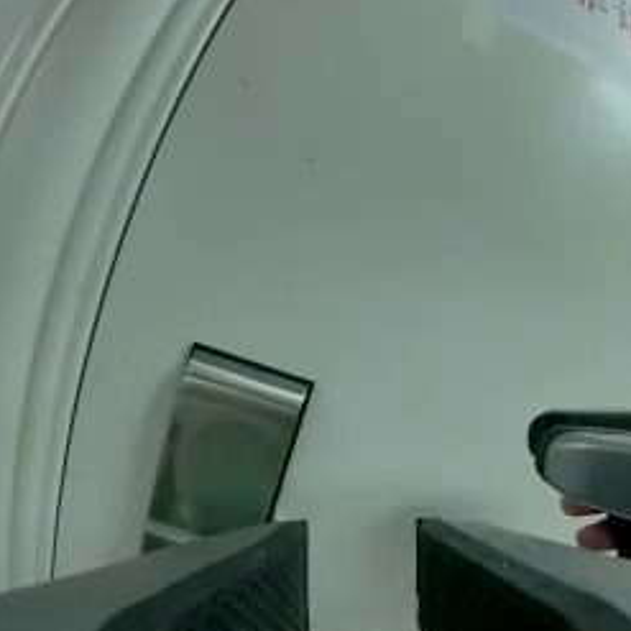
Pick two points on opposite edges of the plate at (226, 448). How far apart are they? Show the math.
Physical size ≈ 6.8 cm
Edges: (164, 444), (282, 480)
Size in the image = √((282 - 164)² + (480 - 444)²) = 123 px
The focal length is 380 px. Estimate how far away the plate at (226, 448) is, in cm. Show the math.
Depth = focal length × physical size / size in the image = 380 × 6.8 / 123 = 21.0 cm
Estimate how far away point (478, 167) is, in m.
0.217
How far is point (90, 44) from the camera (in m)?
0.170
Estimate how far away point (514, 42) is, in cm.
21.6
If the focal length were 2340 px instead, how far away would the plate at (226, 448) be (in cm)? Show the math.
Depth = focal length × physical size / size in the image = 2340 × 6.8 / 123 = 129.4 cm
